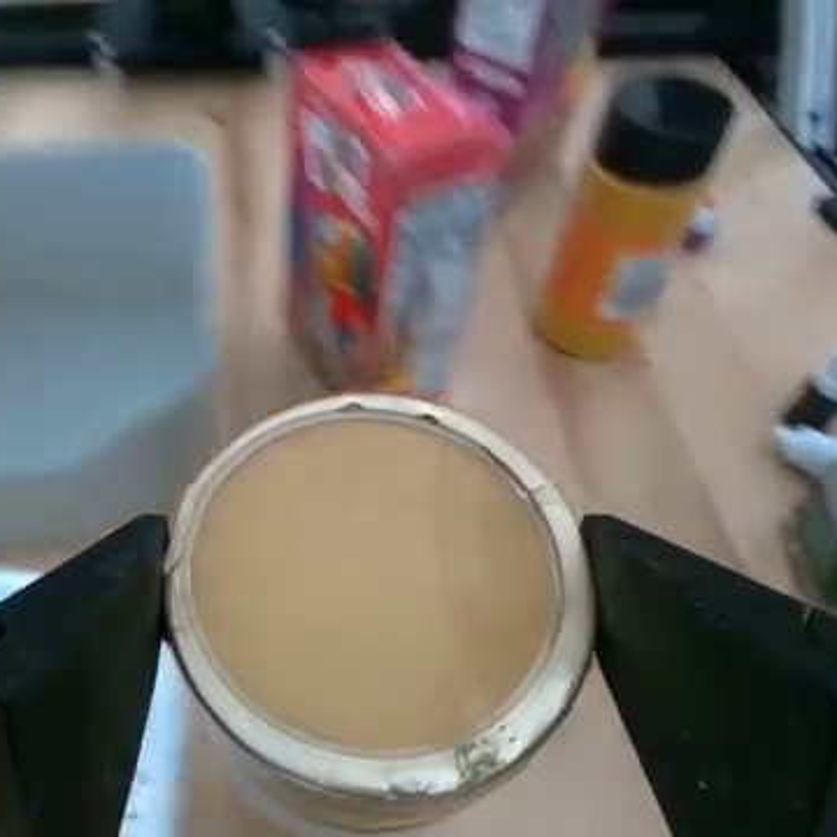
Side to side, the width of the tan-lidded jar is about 5.8 centimetres.
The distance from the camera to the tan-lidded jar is 10.1 centimetres.
